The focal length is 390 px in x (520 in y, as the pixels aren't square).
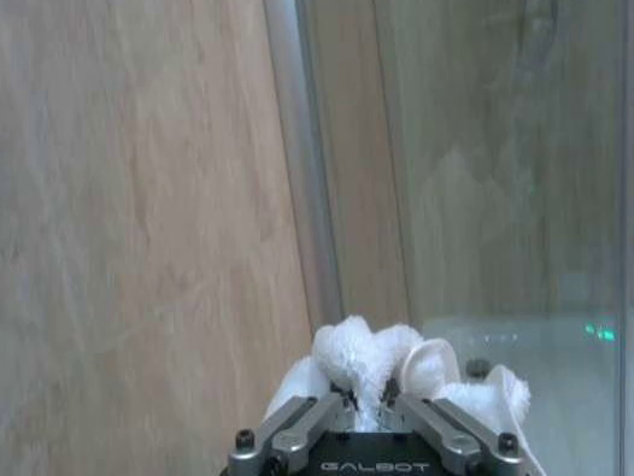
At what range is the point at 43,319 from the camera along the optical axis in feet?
0.81

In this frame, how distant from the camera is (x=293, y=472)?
0.12 meters

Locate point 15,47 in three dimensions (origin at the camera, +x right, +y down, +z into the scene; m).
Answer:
(-0.175, -0.083, 0.242)

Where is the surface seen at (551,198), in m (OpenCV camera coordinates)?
(0.269, -0.034, 0.432)

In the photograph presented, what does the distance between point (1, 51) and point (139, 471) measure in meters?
0.23

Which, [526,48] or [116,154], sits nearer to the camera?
[116,154]

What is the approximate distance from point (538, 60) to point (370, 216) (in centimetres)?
23.3

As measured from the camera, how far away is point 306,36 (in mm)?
499

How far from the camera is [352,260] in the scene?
20.98 inches

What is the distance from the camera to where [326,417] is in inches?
5.69

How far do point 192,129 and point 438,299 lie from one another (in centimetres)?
33.3

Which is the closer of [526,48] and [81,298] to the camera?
[81,298]

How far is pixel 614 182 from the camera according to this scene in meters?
0.40

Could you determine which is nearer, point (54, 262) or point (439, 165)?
point (54, 262)

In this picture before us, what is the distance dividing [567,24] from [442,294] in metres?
0.27

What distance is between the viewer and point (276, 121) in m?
0.50

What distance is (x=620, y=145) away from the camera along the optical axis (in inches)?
15.55

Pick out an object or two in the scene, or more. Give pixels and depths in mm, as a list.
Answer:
- towel [374,363]: 172 mm
